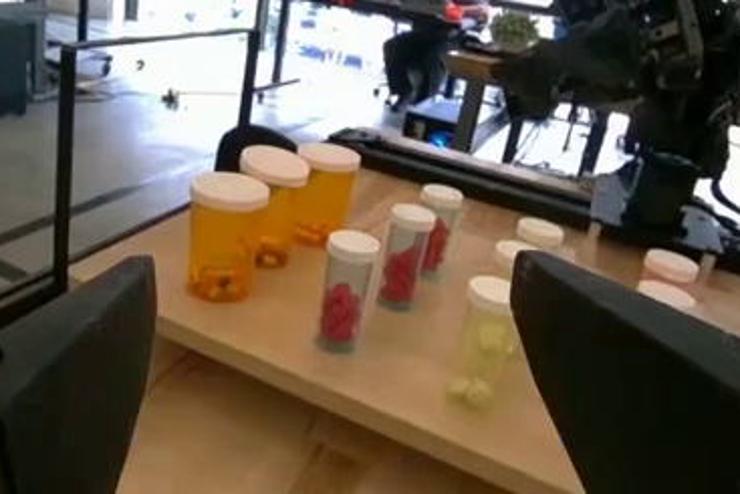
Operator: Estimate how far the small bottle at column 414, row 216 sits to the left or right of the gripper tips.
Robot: 2.8 inches to the right
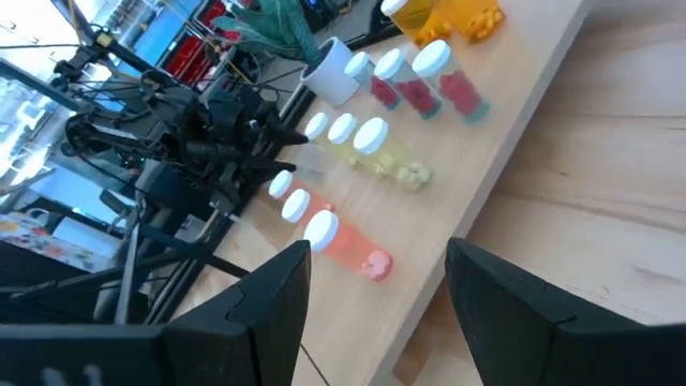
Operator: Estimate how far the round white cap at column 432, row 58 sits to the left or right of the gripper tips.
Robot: 1.9 inches to the right
